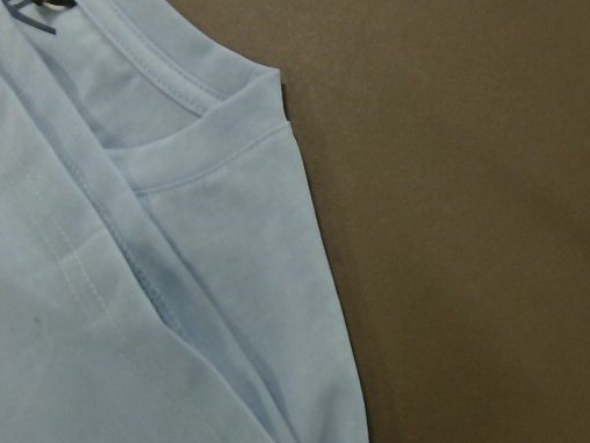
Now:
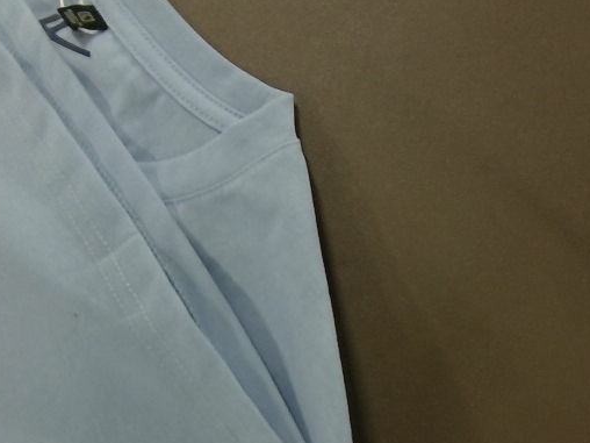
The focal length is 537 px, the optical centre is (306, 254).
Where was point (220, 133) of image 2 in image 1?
[200, 117]
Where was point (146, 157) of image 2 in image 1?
[117, 144]
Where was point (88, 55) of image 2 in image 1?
[54, 33]
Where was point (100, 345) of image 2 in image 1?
[62, 354]
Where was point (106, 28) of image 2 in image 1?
[74, 4]
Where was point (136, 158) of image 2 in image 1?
[104, 145]
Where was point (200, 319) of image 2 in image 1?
[176, 323]
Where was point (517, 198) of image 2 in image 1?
[530, 185]
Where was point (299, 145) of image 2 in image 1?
[289, 130]
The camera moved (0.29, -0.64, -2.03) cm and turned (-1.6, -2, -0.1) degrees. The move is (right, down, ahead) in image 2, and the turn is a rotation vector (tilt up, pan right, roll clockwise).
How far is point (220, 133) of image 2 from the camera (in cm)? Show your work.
In image 1: (200, 117)
Lens distortion: small
Without the rotation = (200, 117) rotated by (1.6, 2, 0.1) degrees = (219, 102)
Parallax in y = 102 − 133 = -31 px
Pixels from centre = 102 − 254 = -152 px
Depth = (focal length × move down − pixels from centre × move ahead) / parallax = (537 × (-0.64) − (-152) × (-2.03)) / (-31) = (-343.68 − 308.56) / (-31) = -652.24 / (-31) = 21.0 cm
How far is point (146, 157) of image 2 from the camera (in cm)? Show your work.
In image 1: (117, 144)
Lens distortion: small
Without the rotation = (117, 144) rotated by (1.6, 2, 0.1) degrees = (137, 129)
Parallax in y = 129 − 157 = -28 px
Pixels from centre = 129 − 254 = -125 px
Depth = (focal length × move down − pixels from centre × move ahead) / parallax = (537 × (-0.64) − (-125) × (-2.03)) / (-28) = (-343.68 − 253.75) / (-28) = -597.43 / (-28) = 21.3 cm
